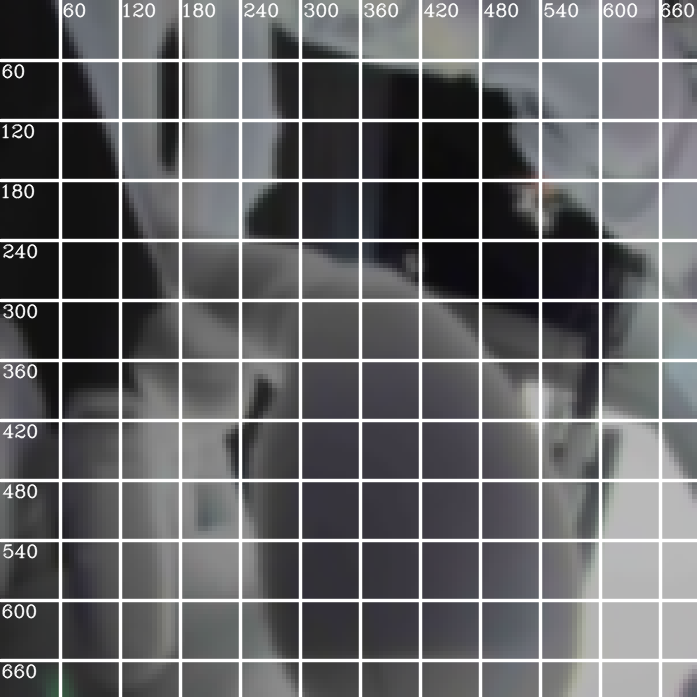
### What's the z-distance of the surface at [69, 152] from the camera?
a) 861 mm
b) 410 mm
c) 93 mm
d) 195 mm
b

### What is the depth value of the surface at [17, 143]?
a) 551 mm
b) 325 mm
b

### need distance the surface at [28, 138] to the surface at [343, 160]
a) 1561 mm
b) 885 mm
a

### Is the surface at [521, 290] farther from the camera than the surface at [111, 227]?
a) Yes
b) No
a

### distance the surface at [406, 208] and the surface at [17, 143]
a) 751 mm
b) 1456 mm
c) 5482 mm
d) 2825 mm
d

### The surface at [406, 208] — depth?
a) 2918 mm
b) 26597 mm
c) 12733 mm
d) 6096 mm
a

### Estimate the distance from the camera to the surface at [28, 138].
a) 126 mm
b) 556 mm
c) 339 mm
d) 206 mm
c

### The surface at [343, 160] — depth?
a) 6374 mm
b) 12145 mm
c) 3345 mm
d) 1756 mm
d

